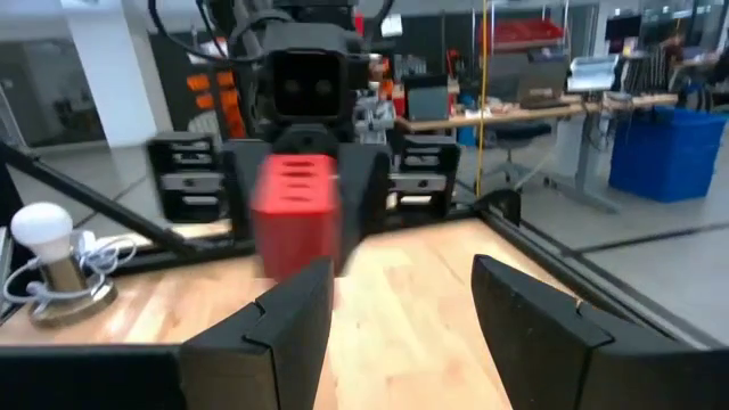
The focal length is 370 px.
Moving straight along its axis, the tool tip reaches the level of the red block located at column 294, row 214 after 25 millimeters.
To line up with the red block located at column 294, row 214, the gripper must shift left.
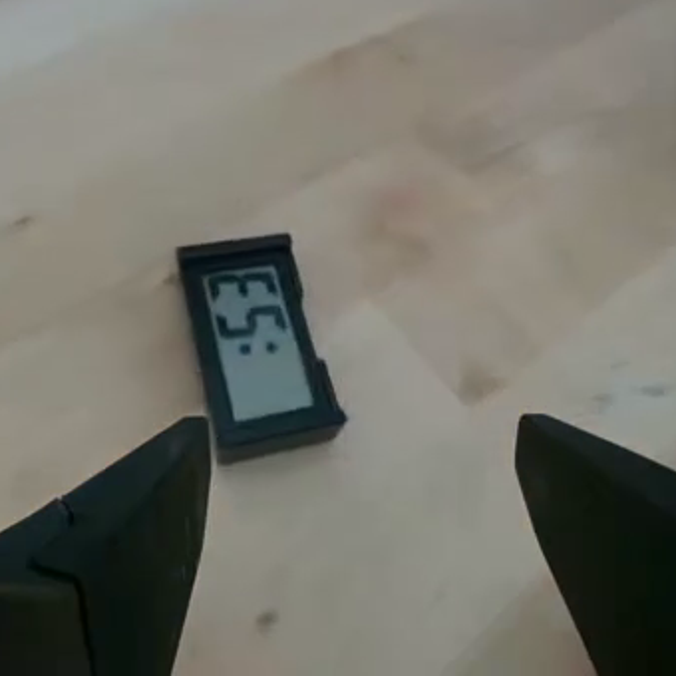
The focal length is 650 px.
Moving straight along its axis, the tool tip reaches the level of the grey display located at column 255, row 344 after 70 millimeters.
To line up with the grey display located at column 255, row 344, the gripper must shift left.
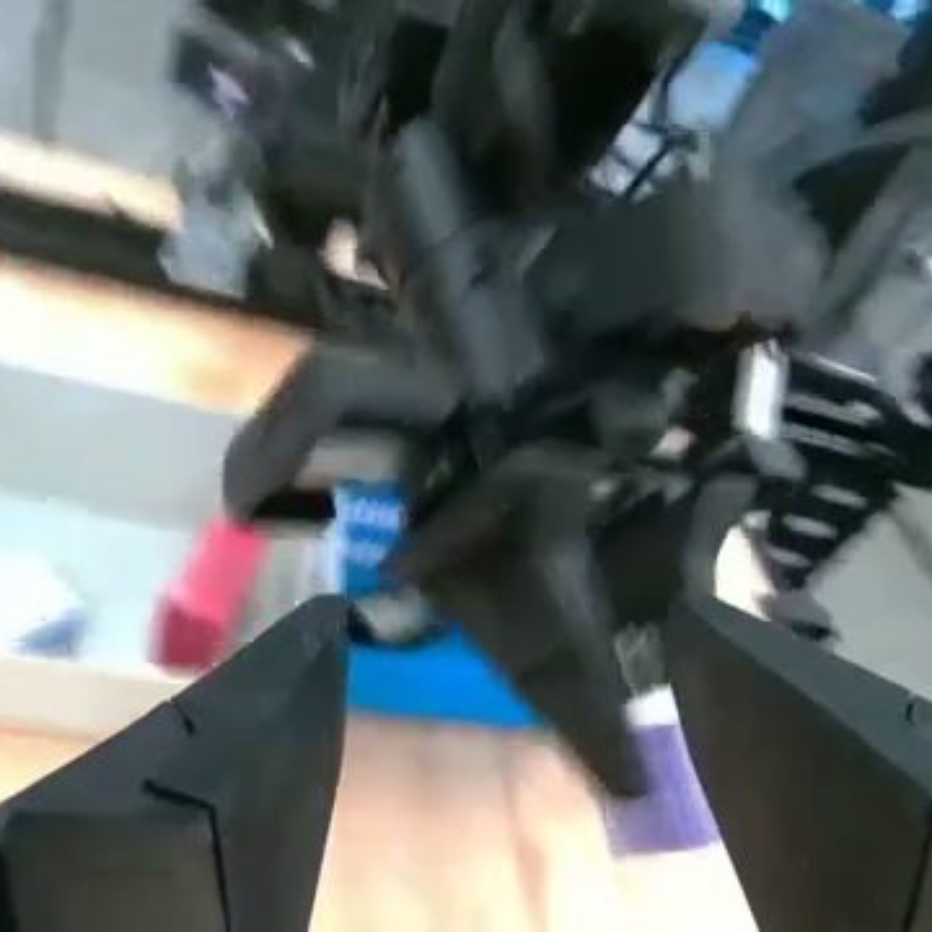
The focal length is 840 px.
Moving straight along its axis, the tool tip reaches the level of the adapter located at column 658, row 793 after 57 millimeters.
To line up with the adapter located at column 658, row 793, the gripper must shift right.
